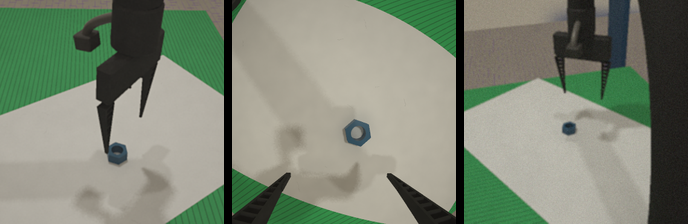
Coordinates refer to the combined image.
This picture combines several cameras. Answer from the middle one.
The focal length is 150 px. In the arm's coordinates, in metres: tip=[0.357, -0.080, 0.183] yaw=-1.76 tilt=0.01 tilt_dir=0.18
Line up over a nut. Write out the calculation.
Nut: at (363, 136)
Spot straight below the gripper: (336, 149)
Gap right in the picture ≈ 0.044 m
Gap up in the picture ≈ 0.025 m
Picture right, in the arm's axes = (cos(yaw), sin(yaw)) = (cos(-1.76), sin(-1.76)) = (-0.188, -0.982)
Picture up, in the arm's axes = (-sin(yaw), cos(yaw)) = (0.982, -0.188)
Move = gap right * picture right + gap up * picture up = 0.044 * (-0.188, -0.982) + 0.025 * (0.982, -0.188) = (0.016, -0.048) m
Goal = tip + move = (0.357, -0.080) + (0.016, -0.048) = (0.373, -0.128) m
Distance to move = sqrt(0.016^2 + (-0.048)^2) = 0.051 m
Already lined up (within 0.02 m)? 0.051 >= 0.02, so no
